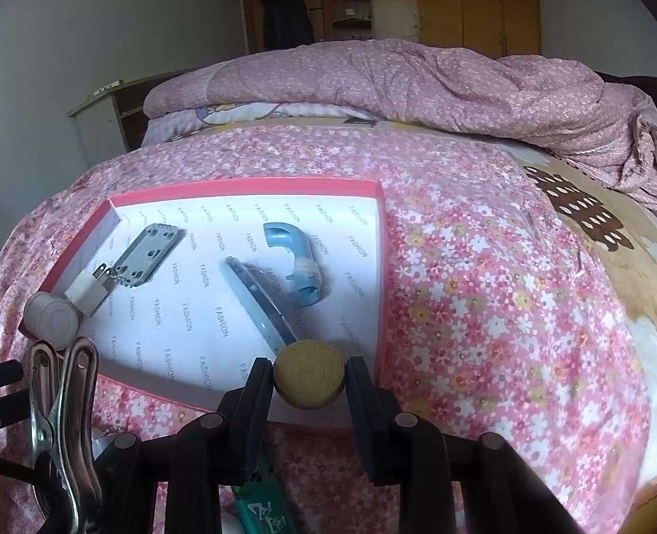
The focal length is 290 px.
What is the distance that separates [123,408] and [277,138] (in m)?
0.438

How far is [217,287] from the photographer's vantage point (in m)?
0.191

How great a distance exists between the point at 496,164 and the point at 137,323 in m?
0.480

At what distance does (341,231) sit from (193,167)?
0.275 metres

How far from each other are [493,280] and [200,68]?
6.868 feet

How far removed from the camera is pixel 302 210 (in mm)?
237

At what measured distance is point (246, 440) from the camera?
0.224 ft

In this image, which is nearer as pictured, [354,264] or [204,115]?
[354,264]

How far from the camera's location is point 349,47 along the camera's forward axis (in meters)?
0.650

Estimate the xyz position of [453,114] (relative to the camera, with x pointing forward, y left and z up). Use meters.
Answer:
(0.526, -0.271, 0.331)

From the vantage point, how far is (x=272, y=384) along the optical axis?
0.109 m

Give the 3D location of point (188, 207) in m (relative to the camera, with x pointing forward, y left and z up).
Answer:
(0.248, 0.130, 0.059)

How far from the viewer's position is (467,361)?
14.1 cm

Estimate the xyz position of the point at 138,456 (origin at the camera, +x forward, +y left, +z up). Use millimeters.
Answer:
(53, 50, -50)

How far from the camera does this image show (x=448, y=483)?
5.0 cm

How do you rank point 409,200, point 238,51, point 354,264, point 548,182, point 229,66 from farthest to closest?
point 238,51
point 229,66
point 548,182
point 409,200
point 354,264

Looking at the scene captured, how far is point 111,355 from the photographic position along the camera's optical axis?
15.5cm

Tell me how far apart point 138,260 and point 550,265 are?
31.7cm

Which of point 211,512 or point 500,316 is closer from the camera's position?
point 211,512

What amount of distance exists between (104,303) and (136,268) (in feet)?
0.135

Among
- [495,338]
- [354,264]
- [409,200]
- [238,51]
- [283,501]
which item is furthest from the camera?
[238,51]

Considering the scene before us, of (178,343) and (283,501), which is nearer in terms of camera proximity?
(283,501)

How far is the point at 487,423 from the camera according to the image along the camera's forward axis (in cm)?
11.6
